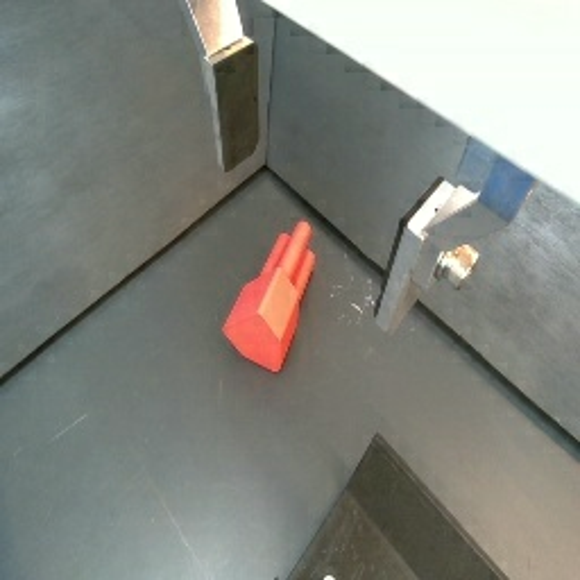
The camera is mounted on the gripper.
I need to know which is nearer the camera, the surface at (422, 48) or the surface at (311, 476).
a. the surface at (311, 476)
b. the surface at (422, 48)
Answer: b
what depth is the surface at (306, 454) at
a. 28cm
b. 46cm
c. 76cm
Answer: a
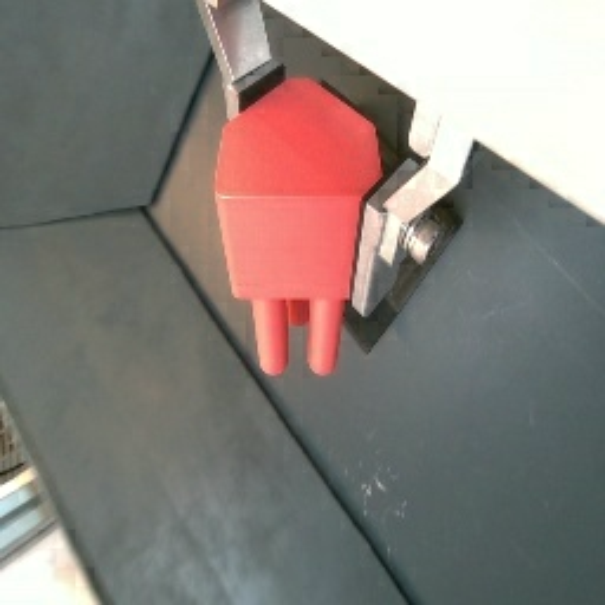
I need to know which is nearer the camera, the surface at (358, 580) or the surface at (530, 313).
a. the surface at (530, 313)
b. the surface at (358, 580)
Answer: a
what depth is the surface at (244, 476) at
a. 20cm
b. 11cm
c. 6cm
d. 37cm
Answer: d
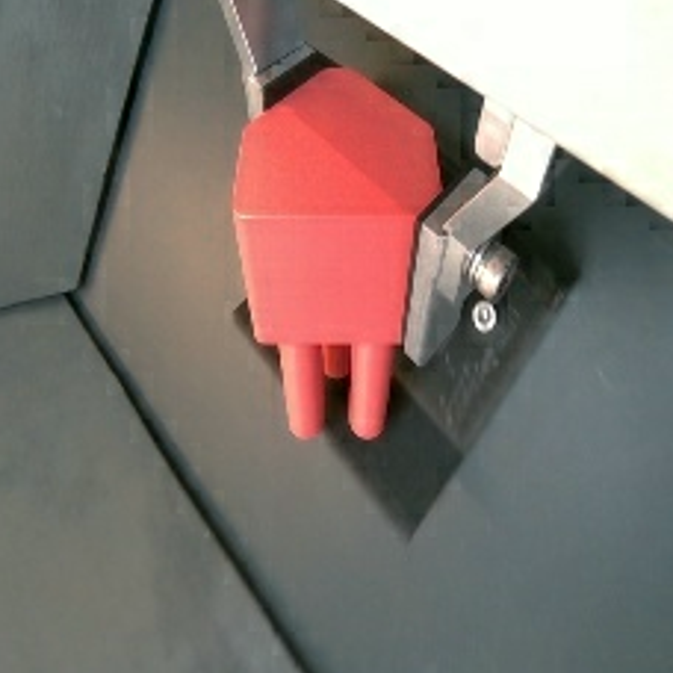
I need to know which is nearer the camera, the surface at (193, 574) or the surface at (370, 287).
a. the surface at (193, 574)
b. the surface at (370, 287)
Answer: b
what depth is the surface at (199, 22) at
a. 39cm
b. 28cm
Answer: b
